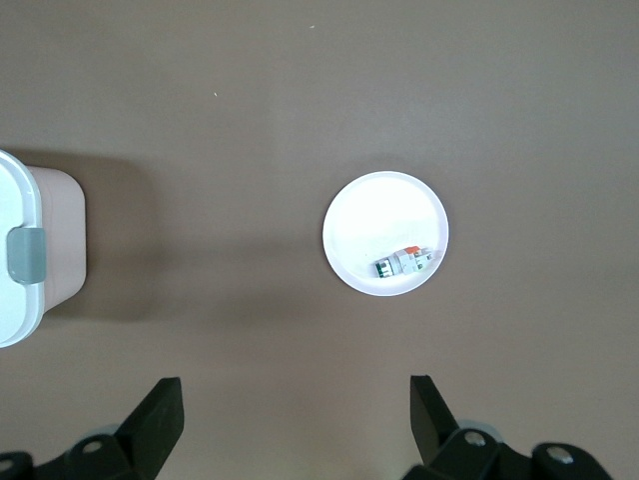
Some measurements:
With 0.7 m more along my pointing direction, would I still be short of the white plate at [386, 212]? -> No
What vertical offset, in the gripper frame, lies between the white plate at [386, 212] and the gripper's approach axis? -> Up: 0.05 m
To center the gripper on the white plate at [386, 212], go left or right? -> Right
